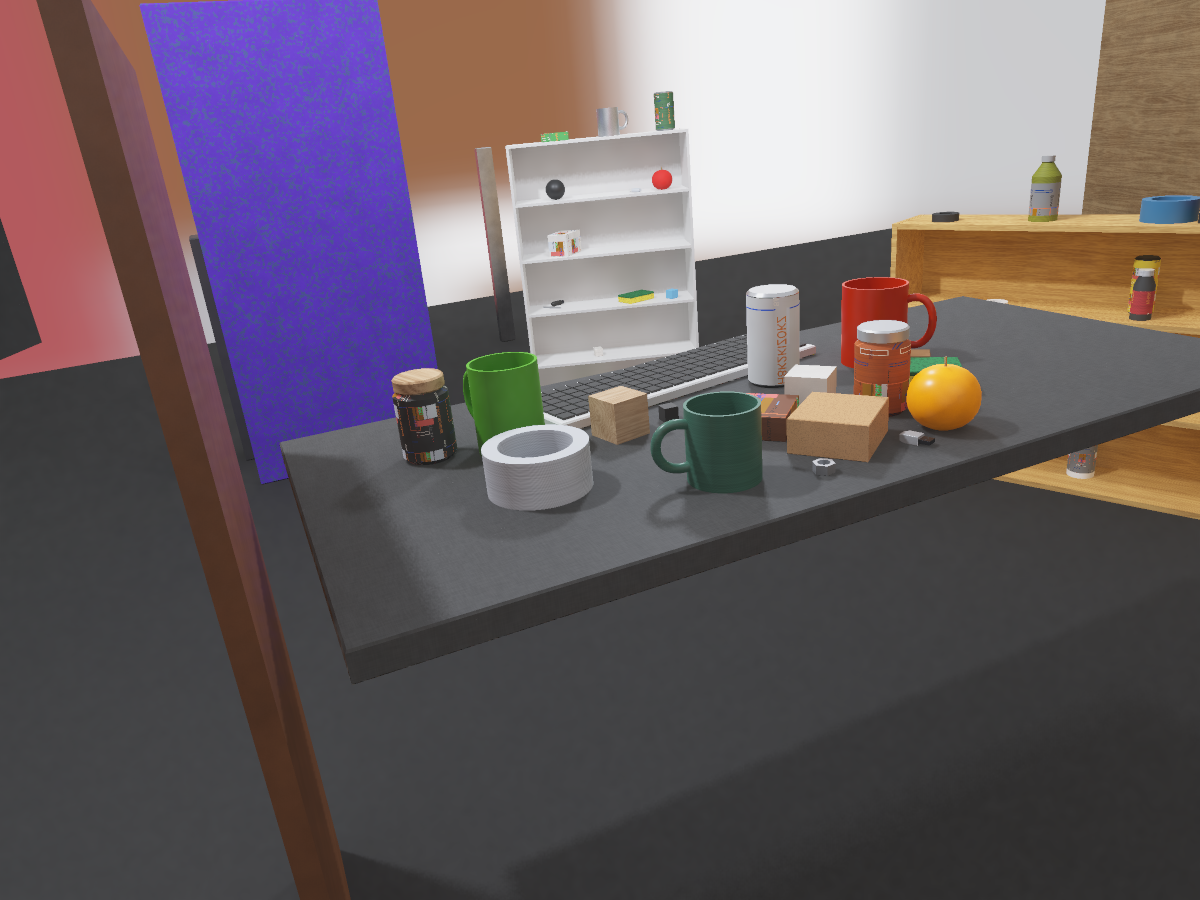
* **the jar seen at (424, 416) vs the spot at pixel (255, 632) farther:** The jar seen at (424, 416)
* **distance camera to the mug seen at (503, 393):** 35.7 in
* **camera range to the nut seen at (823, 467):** 32.3 in
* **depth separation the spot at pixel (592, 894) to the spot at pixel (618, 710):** 14.2 in
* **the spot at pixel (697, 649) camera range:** 66.6 in
